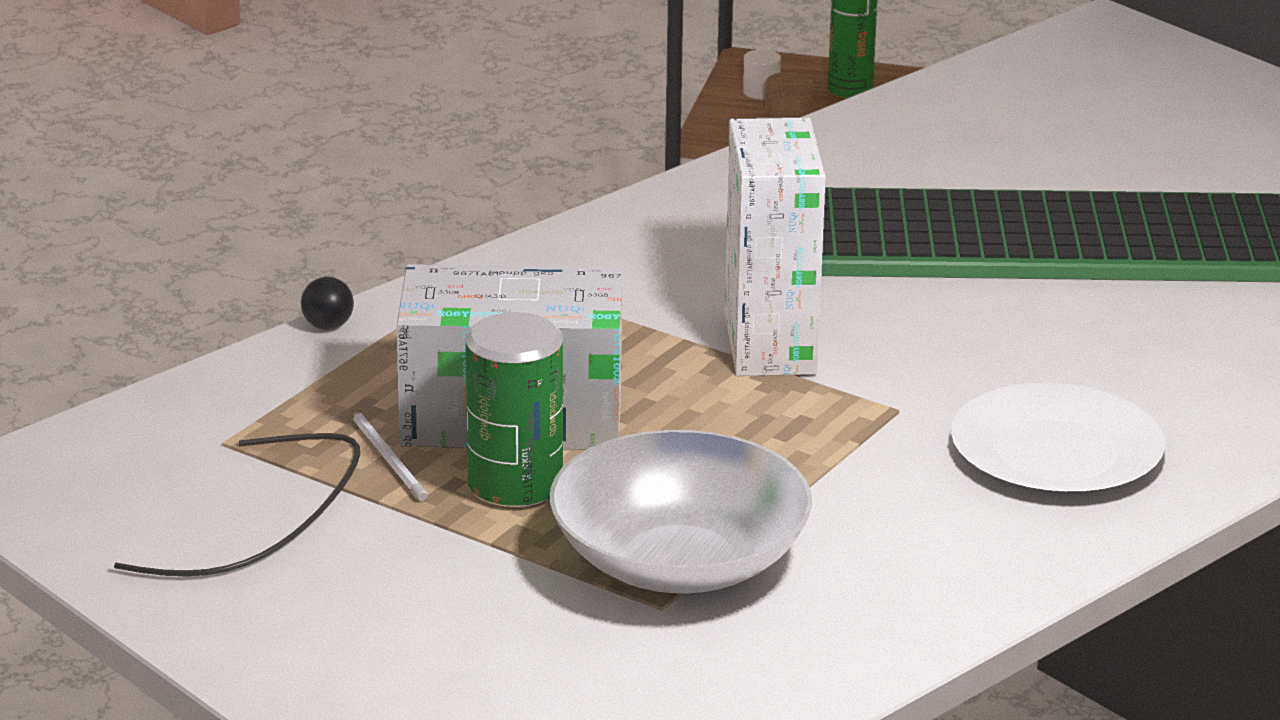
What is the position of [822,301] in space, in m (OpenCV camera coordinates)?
(0.139, -0.045, 2.650)

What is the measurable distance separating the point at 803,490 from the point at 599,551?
0.158 metres

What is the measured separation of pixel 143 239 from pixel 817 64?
2.898ft

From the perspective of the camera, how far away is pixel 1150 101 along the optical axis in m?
2.970

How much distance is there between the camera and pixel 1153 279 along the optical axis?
105.62 inches

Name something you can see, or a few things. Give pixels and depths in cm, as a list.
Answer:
- pencil (390,457): 242.1 cm
- ball (327,303): 257.7 cm

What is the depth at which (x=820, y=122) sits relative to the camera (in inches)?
115.21

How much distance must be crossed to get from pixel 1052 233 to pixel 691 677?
0.662m

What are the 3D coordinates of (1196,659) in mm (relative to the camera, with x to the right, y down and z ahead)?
(538, 290, 3358)

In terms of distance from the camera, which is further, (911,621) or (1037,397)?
(1037,397)

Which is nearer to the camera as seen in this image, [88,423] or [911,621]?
[911,621]

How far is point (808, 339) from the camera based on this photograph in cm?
253.0

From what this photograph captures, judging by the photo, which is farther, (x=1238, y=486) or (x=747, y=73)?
(x=747, y=73)

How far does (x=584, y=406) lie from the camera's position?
243.0 cm

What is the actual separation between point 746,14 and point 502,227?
748 millimetres

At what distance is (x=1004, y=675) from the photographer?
2.255 m

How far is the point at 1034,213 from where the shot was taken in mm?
2746

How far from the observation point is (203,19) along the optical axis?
4.871m
